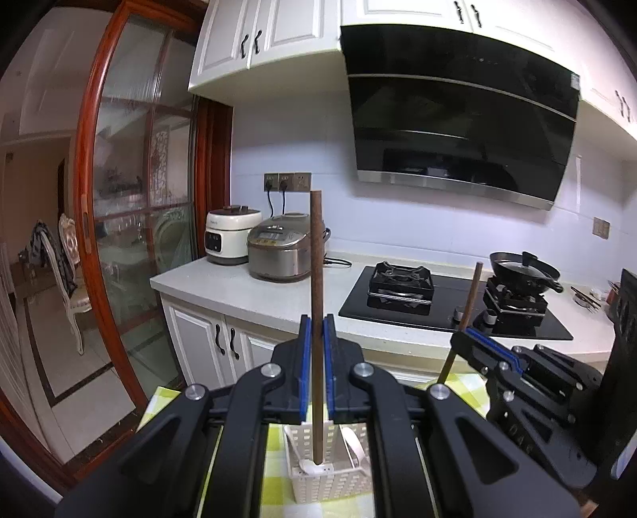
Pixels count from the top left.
Camera-to-brown wooden chopstick seen at 317,279 range?
A: 4.9 in B: 7.0 in
A
I wonder if the white counter seen at 247,287 is further away from the camera than the wok seen at 526,273.
A: Yes B: No
A
depth of the range hood seen at 458,120
A: 44.1 in B: 25.2 in
B
Estimate the distance from the camera to the black gas hob seen at 402,287.
A: 42.9 in B: 29.6 in C: 14.1 in D: 20.4 in
B
How long would a straight line from the brown wooden chopstick seen at 317,279 to the white counter seen at 247,287 be?
A: 14.8 in B: 29.6 in C: 7.4 in D: 59.3 in
B
